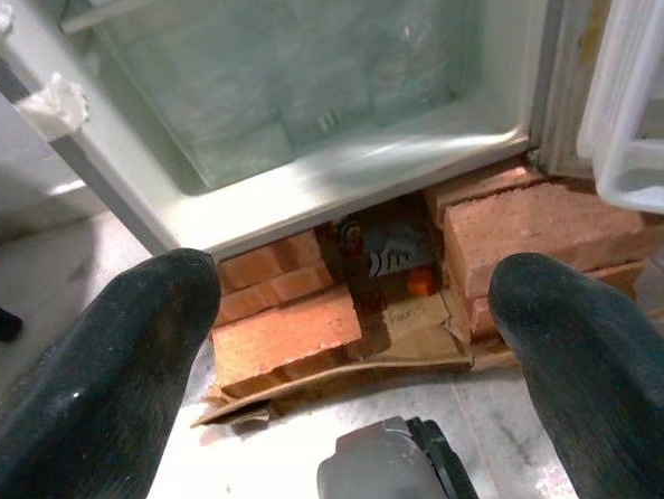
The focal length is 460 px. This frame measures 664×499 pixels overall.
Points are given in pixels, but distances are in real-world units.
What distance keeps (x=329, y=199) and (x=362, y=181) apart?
0.141ft

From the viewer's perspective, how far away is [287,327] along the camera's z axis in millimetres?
635

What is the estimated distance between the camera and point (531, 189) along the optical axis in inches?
20.23

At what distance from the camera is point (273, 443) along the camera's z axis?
0.62 metres

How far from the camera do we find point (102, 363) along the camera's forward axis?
0.06 meters

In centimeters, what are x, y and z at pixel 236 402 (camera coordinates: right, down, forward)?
(-12.6, 19.9, 59.2)

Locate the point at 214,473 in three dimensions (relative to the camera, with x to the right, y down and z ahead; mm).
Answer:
(-160, 304, 612)

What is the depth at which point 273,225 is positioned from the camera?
511 millimetres

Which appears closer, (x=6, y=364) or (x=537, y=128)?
(x=537, y=128)

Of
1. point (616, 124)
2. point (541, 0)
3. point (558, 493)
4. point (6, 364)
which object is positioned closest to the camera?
point (616, 124)

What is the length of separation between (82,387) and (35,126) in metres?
0.37

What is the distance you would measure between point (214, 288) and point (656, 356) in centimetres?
8.0

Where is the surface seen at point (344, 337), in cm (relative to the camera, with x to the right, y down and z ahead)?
(1.6, 11.7, 60.8)

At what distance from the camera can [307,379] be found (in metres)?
0.58

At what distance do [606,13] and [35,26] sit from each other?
428 millimetres

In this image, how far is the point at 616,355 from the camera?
0.06 metres

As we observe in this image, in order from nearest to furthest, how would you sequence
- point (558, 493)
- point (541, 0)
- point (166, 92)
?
point (541, 0) < point (166, 92) < point (558, 493)

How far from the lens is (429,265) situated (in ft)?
2.27

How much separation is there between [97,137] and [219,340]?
13.74 inches

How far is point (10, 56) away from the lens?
314 millimetres

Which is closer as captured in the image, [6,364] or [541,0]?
[541,0]

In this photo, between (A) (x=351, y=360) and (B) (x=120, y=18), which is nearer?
(B) (x=120, y=18)

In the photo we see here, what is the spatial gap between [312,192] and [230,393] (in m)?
0.30
